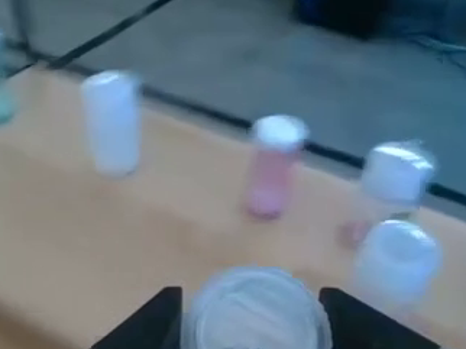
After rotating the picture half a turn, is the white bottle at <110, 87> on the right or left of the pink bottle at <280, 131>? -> right
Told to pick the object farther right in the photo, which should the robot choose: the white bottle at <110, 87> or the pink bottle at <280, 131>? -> the pink bottle
